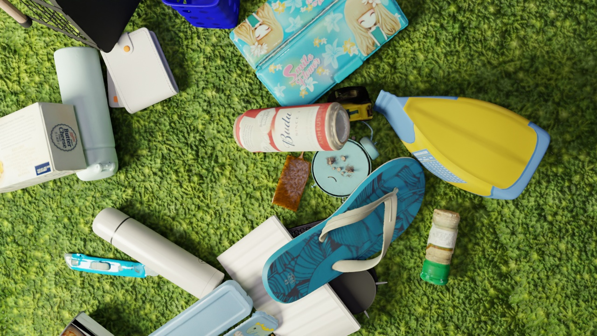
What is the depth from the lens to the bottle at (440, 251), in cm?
64.9
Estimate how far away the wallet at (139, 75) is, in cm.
69.1
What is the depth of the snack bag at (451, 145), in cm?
58.6
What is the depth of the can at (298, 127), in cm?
62.6
